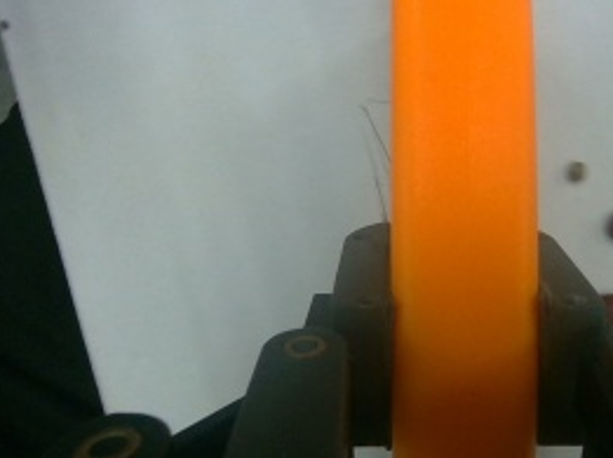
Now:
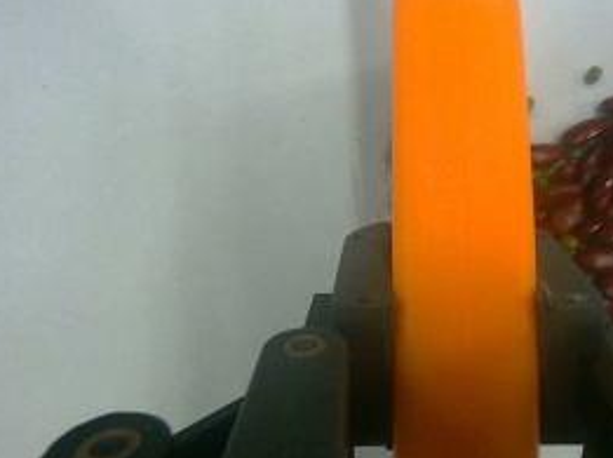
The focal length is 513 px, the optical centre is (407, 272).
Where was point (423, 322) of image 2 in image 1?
moved
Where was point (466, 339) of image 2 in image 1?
moved
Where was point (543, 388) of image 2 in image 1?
on the gripper
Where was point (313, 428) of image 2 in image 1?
on the gripper
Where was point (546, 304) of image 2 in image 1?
on the gripper
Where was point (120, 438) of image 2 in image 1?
on the gripper
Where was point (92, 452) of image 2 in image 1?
on the gripper
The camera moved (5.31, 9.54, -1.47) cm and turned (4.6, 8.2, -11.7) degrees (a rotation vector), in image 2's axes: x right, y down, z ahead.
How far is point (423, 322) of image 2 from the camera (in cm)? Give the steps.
Match in image 1: it moved, so can't triangulate
Depth ≈ 7.3 cm
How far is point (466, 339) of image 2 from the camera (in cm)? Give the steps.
Match in image 1: it moved, so can't triangulate
Depth ≈ 7.2 cm
